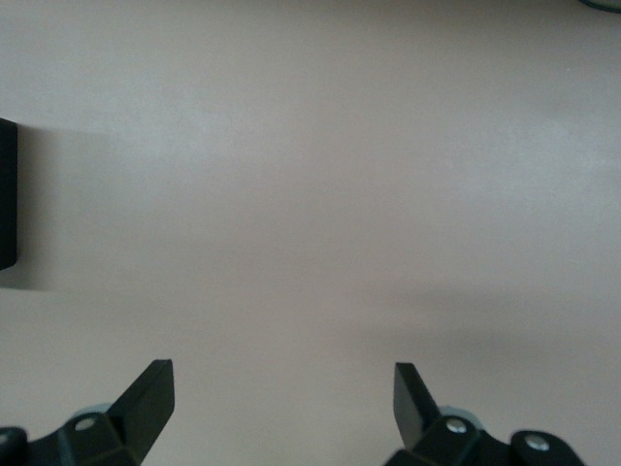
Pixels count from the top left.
The surface at (29, 229) and the surface at (368, 125): distance, in cm? A rough figure will do. Digits only. -> 55
Can you tell how far the surface at (368, 125) is from the camera, in cm? A rough figure will do. Digits only. -> 57
Depth reading at the surface at (250, 225), in cm? A rough figure will do. Digits only. -> 59
